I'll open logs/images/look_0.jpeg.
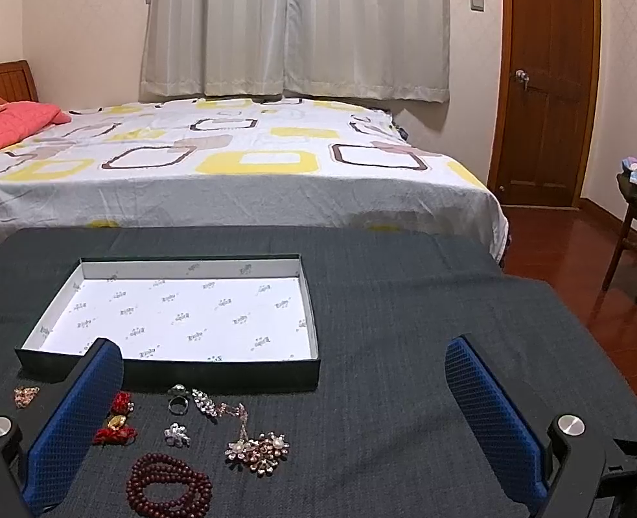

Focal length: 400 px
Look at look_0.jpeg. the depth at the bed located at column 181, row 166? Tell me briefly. About 804 millimeters.
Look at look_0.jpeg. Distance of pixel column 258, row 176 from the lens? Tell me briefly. Estimated at 737 millimeters.
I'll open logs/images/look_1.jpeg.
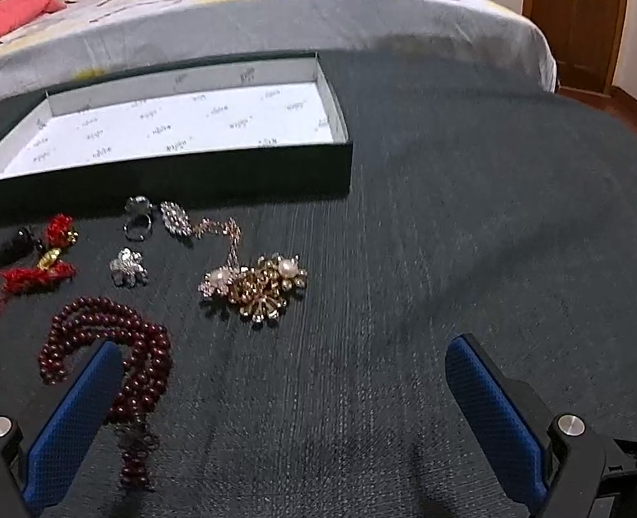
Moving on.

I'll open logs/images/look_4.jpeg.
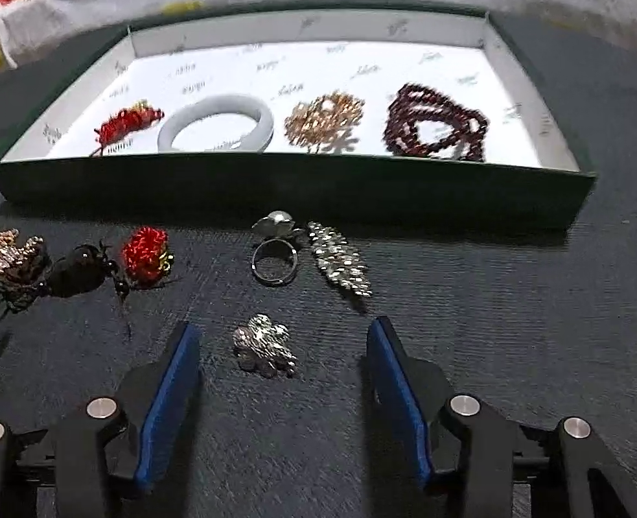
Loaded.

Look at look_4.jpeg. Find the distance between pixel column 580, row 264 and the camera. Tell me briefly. It's about 150 millimeters away.
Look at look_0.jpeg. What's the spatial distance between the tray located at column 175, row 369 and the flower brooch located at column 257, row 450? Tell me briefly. About 112 millimeters.
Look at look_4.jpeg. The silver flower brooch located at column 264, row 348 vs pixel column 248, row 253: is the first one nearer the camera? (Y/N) Y
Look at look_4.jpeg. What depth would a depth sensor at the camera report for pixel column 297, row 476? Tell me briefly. Pixel column 297, row 476 sits about 110 millimeters away.
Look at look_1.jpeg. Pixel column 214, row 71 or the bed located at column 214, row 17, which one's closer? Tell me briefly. Pretty sure it's pixel column 214, row 71.
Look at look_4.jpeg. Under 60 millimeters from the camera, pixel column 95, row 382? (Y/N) N
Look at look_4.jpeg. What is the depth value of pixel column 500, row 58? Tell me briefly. Around 241 millimeters.
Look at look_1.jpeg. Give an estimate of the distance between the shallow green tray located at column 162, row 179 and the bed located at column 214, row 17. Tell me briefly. It comes to 462 millimeters.
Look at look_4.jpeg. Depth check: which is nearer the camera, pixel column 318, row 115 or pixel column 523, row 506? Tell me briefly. Pixel column 523, row 506 is in front.
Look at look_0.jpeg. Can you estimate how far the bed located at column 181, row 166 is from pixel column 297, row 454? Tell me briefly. Roughly 676 millimeters in a straight line.
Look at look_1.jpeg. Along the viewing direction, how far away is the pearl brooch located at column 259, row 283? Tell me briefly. The pearl brooch located at column 259, row 283 sits about 186 millimeters away.
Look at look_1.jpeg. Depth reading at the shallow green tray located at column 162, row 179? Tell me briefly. 234 millimeters or so.
